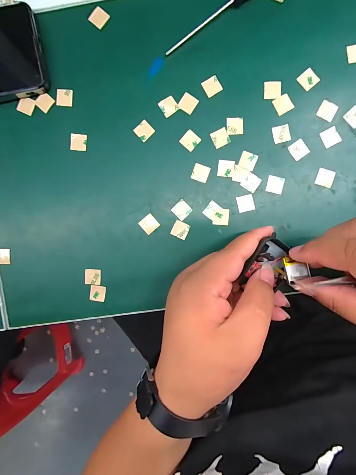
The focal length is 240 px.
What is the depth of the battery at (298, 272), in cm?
19.1
